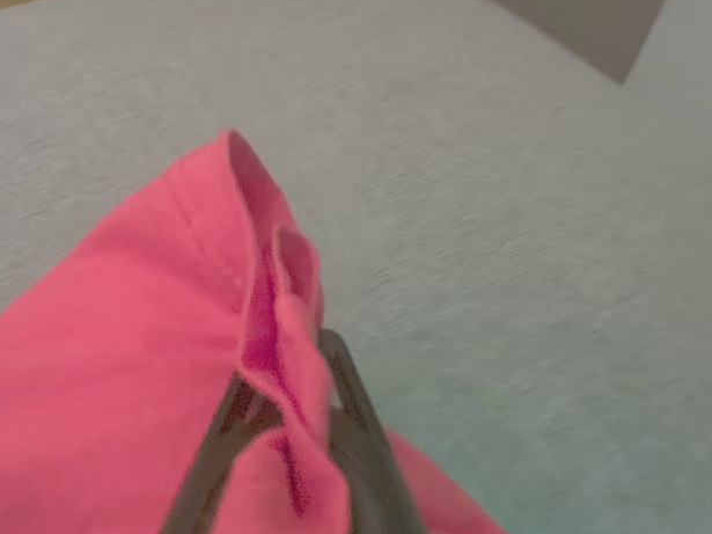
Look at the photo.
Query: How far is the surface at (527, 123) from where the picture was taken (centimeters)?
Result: 25 cm
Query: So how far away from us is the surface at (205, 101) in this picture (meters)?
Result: 0.24 m
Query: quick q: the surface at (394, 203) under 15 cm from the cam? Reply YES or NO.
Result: NO
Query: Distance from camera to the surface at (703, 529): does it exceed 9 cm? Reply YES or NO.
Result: YES
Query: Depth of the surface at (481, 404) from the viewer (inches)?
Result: 6 in
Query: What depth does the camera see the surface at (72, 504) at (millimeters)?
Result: 114 mm
